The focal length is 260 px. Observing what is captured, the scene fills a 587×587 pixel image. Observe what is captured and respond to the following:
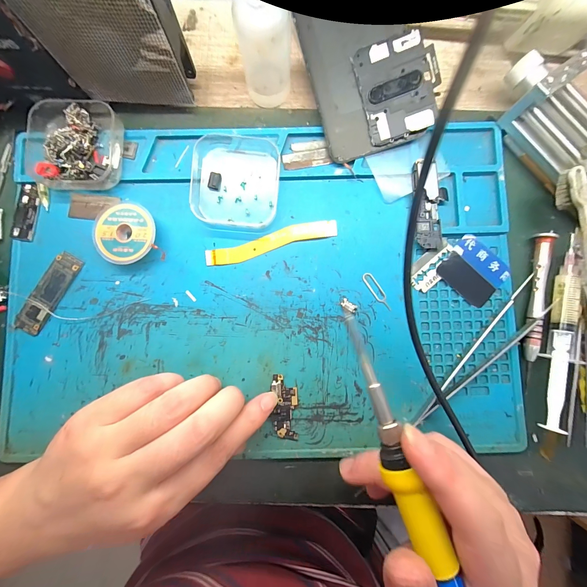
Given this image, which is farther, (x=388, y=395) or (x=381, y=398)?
(x=388, y=395)

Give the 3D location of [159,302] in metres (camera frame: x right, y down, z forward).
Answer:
(-0.101, 0.007, 0.200)

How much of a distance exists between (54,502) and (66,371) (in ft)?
0.289

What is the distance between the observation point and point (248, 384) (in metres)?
0.195

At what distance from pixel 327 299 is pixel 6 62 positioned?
0.832 ft

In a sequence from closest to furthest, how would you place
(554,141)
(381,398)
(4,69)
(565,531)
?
1. (381,398)
2. (4,69)
3. (554,141)
4. (565,531)

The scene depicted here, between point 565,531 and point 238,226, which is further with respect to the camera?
point 565,531

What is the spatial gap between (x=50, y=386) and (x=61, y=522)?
0.314ft

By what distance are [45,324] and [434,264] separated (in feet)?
0.973

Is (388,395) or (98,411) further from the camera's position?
(388,395)

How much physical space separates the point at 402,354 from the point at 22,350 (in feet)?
0.927

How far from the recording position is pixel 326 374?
19.6cm

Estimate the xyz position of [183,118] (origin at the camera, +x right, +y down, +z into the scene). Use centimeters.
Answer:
(-9.0, -14.3, 21.6)

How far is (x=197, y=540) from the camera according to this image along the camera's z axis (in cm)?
28.8

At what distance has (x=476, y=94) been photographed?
8.58 inches

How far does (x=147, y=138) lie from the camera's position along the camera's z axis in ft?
0.675

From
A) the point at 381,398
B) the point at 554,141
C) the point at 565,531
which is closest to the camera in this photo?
the point at 381,398

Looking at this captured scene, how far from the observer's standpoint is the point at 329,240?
0.668ft

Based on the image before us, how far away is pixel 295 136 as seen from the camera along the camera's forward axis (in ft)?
0.684

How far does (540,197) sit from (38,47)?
35.9 cm

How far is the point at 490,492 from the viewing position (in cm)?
14.2

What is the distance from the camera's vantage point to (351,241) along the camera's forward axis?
204mm

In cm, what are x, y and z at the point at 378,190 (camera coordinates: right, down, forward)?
(6.6, -8.0, 20.5)
